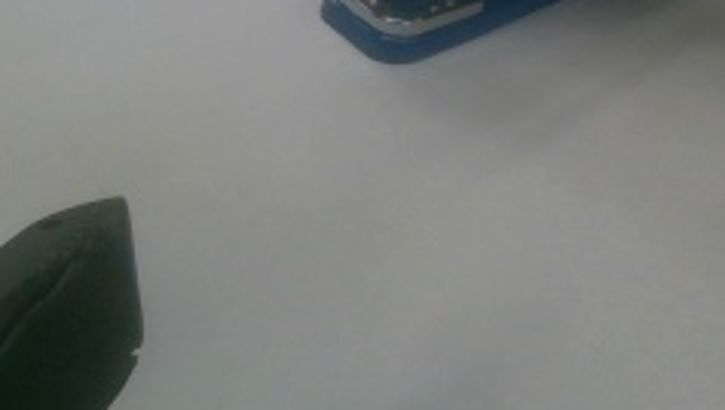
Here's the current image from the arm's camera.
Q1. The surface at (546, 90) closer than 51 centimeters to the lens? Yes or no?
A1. Yes

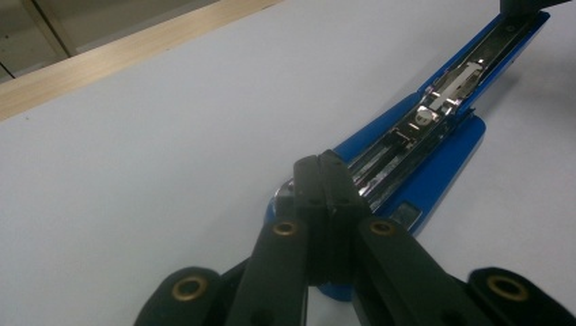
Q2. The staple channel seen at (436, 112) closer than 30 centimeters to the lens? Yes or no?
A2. Yes

